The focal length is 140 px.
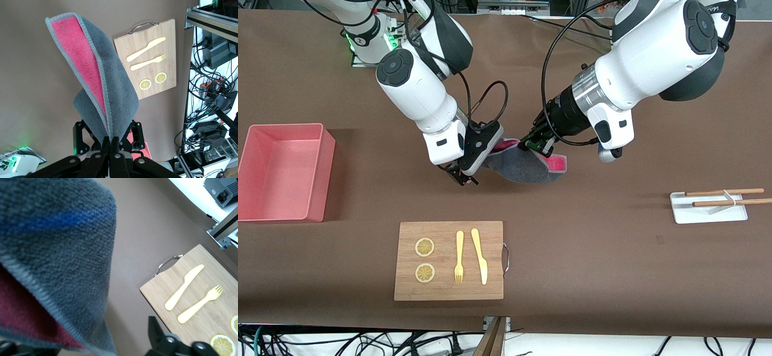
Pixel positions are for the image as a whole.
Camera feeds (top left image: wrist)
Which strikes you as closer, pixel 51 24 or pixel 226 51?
pixel 51 24

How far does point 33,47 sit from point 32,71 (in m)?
0.10

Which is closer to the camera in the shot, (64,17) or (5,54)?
(64,17)

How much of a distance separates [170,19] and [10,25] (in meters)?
0.54

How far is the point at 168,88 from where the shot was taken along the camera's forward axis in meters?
0.76

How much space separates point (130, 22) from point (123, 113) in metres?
0.43

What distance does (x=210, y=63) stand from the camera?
0.68 m

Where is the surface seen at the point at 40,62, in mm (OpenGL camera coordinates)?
(-295, 102, -526)

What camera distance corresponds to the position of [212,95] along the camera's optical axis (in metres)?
0.84

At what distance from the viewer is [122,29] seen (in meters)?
0.52

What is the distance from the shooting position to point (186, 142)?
3.974 feet

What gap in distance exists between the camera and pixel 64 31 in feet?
0.54

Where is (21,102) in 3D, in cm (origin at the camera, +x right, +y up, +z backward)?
(-42.2, -5.1, -60.8)

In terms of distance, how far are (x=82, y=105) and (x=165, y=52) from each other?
0.53m

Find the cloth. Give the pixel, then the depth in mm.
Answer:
[111, 96], 170 mm

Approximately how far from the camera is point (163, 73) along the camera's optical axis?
687 millimetres

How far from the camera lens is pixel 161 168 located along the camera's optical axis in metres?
0.10

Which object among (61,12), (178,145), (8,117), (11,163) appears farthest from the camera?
(178,145)
